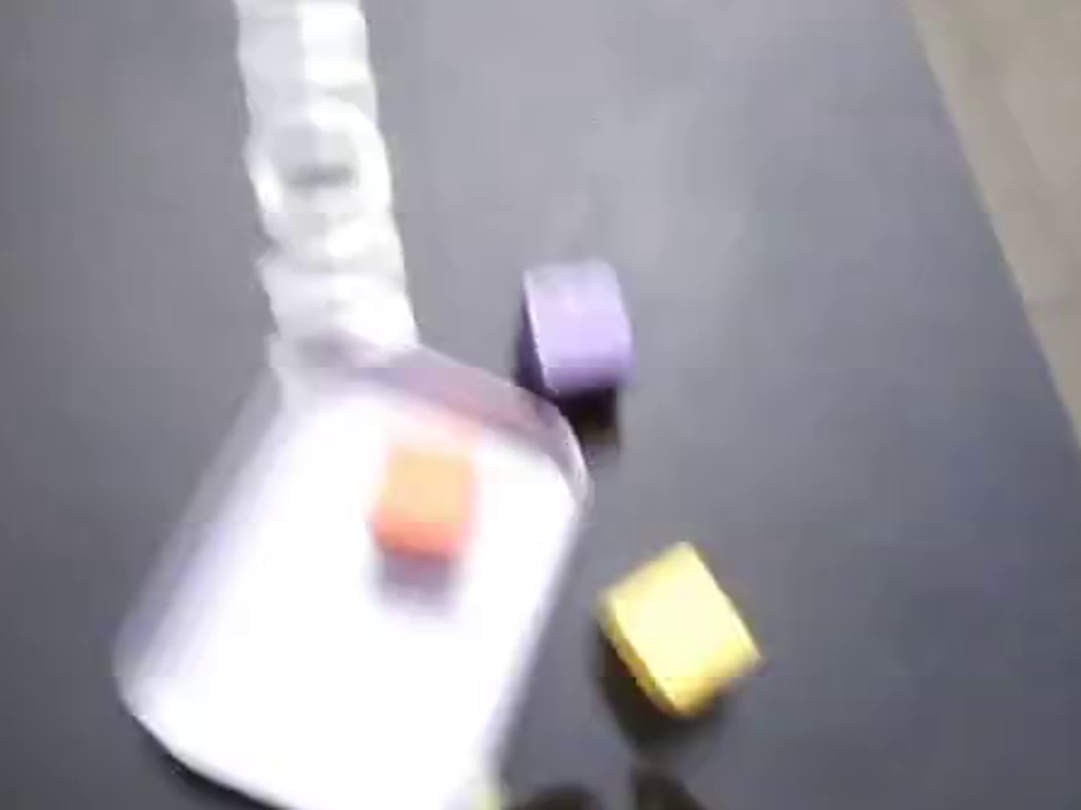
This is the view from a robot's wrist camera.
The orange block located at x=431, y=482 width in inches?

I'd put it at 0.9 in.

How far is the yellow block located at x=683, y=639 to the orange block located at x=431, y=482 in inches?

Somewhere around 2.8 in.

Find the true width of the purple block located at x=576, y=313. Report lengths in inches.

1.1 in, roughly.

